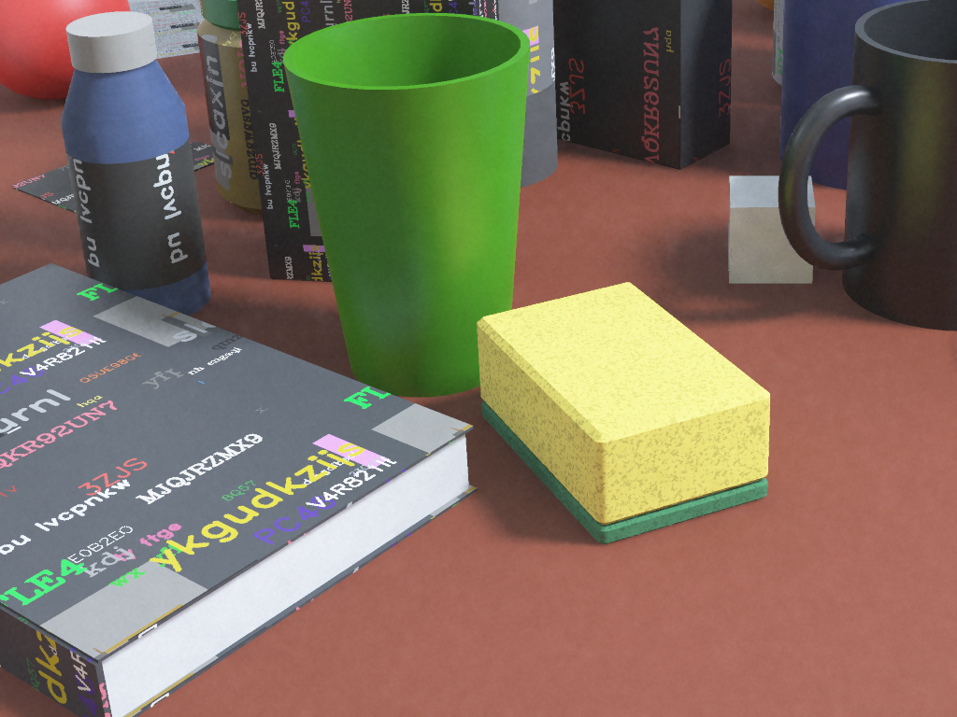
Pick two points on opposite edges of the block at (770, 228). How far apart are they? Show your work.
True size ≈ 4.1 cm
Edges: (770, 176), (770, 282)
Size in pixels = 282 − 176 = 106 px
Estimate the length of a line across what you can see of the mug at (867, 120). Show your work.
True size ≈ 10.5 cm
Edges: (867, 12), (867, 310)
Size in pixels = 310 − 12 = 298 px
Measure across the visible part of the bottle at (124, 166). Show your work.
True size ≈ 4.4 cm
Edges: (69, 175), (191, 157)
Size in pixels = √((191 − 69)² + (175 − 157)²) = 123 px
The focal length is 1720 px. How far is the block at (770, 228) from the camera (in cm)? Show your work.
Depth = focal length × true size / size in pixels = 1720 × 4.1 / 106 = 66.5 cm
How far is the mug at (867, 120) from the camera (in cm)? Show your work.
Depth = focal length × true size / size in pixels = 1720 × 10.5 / 298 = 60.6 cm
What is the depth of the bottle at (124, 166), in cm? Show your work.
Depth = focal length × true size / size in pixels = 1720 × 4.4 / 123 = 61.5 cm
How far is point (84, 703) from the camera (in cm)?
43.2
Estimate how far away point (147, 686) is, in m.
0.44
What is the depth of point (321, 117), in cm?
53.0
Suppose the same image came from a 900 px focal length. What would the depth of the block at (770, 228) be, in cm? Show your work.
Depth = focal length × true size / size in pixels = 900 × 4.1 / 106 = 34.8 cm
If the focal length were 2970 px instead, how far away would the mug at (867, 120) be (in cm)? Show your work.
Depth = focal length × true size / size in pixels = 2970 × 10.5 / 298 = 104.6 cm
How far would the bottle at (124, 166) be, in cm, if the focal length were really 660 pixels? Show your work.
Depth = focal length × true size / size in pixels = 660 × 4.4 / 123 = 23.6 cm
